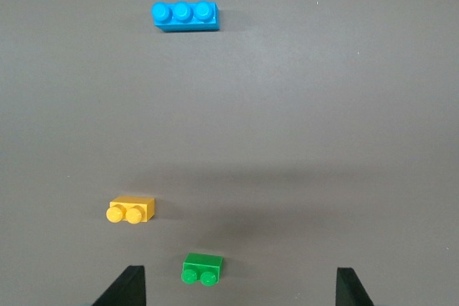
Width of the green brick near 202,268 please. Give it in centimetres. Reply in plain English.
Somewhere near 6.6 cm.
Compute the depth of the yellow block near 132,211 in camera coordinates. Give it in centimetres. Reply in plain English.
It's 52.3 cm away.
